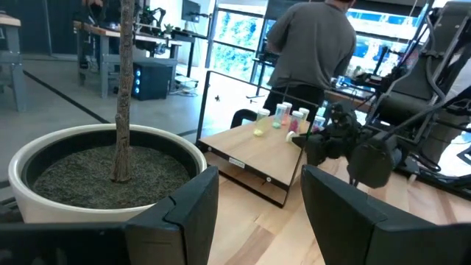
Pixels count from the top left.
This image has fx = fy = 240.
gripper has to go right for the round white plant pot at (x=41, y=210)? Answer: no
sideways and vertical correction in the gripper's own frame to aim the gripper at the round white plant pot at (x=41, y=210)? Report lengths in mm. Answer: 118 millimetres left, then 28 millimetres down
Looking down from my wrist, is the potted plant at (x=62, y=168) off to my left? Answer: yes
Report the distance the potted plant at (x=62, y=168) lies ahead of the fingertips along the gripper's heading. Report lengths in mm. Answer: 63 millimetres
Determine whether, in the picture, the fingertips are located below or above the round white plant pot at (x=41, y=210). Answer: above
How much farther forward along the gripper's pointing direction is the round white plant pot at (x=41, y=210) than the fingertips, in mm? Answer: 11 millimetres
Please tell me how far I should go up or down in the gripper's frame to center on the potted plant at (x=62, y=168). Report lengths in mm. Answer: 30 millimetres down
